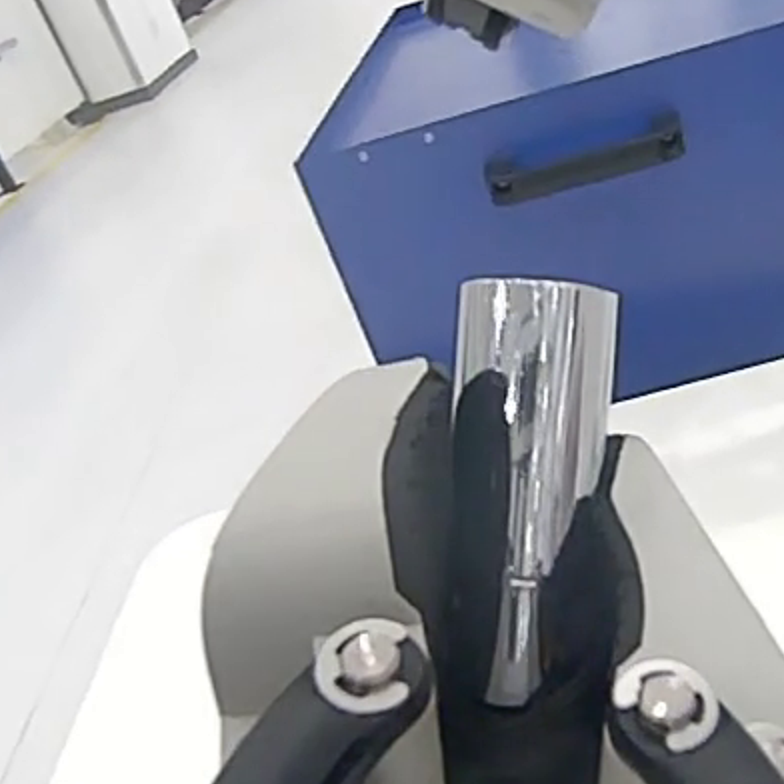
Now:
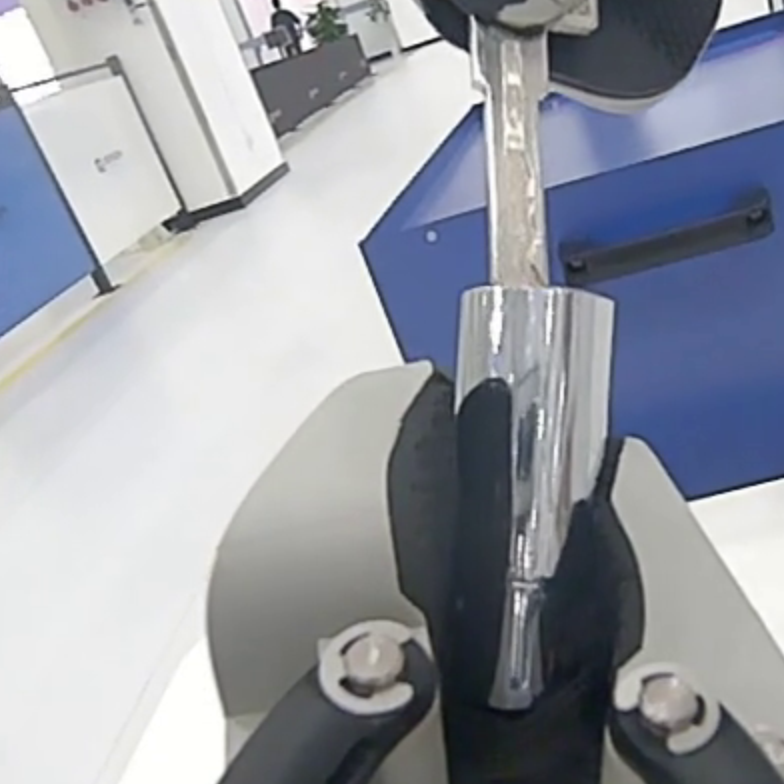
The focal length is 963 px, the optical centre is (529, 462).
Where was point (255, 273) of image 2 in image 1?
[168, 167]
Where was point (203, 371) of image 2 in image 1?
[119, 272]
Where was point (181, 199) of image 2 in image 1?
[84, 89]
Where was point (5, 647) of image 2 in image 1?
out of view
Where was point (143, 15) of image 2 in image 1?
out of view
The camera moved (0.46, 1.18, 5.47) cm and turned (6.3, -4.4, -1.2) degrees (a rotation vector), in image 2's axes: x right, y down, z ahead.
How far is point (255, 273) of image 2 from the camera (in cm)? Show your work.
In image 1: (168, 167)
Lens distortion: small
With the camera's turn undone = (168, 167) rotated by (-6.3, 4.4, 1.2) degrees = (263, 279)
Shift in x = 263 − 255 = 8 px, too small to triangulate
Estimated depth ≈ 458.2 cm
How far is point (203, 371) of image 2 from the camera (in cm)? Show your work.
In image 1: (119, 272)
Lens distortion: small
With the camera's turn undone = (119, 272) rotated by (-6.3, 4.4, 1.2) degrees = (212, 377)
Shift in x = 212 − 203 = 9 px, too small to triangulate
Estimated depth ≈ 343.2 cm
